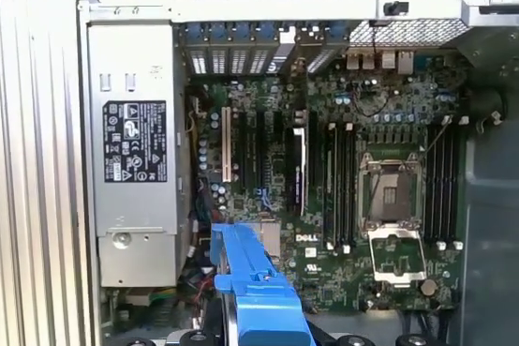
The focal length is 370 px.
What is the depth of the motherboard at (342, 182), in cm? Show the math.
Real span ≈ 31.2 cm
Opposite edges: (203, 185), (463, 181)
Apparent span = √((463 - 203)² + (185 - 181)²) = 260 px
Depth = focal length × real span / apparent span = 370 × 31.2 / 260 = 44.4 cm
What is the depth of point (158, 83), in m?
0.286
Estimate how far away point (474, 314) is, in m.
0.432
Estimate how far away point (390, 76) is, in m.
0.423
